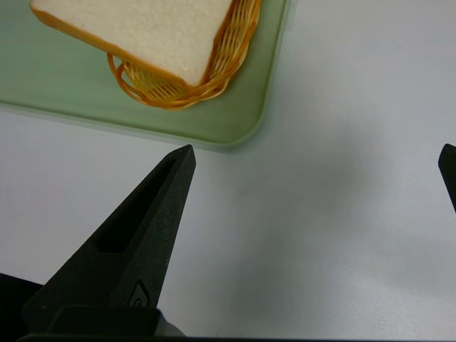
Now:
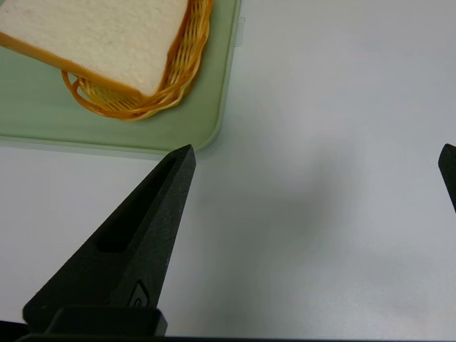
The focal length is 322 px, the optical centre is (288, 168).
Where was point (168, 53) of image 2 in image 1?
[214, 39]
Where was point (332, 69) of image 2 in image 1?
[391, 62]
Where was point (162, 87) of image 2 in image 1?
[206, 77]
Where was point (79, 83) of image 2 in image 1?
[124, 67]
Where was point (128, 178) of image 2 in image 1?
hidden
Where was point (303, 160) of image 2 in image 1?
[349, 162]
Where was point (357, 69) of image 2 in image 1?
[420, 63]
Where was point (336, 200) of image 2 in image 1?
[382, 209]
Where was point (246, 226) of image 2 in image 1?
[283, 227]
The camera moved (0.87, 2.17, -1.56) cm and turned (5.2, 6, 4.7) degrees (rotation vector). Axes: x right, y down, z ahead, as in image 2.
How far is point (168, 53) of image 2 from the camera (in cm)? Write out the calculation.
Same point in image 1: (214, 39)
Lens distortion: small
With the camera's turn undone = (214, 39) rotated by (-5.2, -6, -4.7) degrees = (171, 76)
Disparity in y = 76 - 53 = 23 px
Pixels from centre = 76 - 168 = -92 px
Depth = (focal length * move down - pixels from centre * move ahead) / disparity = (322 * 2.17 - (-92) * (-1.56)) / 23 = (698.74 - 143.52) / 23 = 555.22 / 23 = 24.1 cm
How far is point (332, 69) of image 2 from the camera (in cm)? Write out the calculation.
Same point in image 1: (391, 62)
Lens distortion: small
With the camera's turn undone = (391, 62) rotated by (-5.2, -6, -4.7) degrees = (345, 90)
Disparity in y = 90 - 69 = 21 px
Pixels from centre = 90 - 168 = -78 px
Depth = (focal length * move down - pixels from centre * move ahead) / disparity = (322 * 2.17 - (-78) * (-1.56)) / 21 = (698.74 - 121.68) / 21 = 577.06 / 21 = 27.5 cm
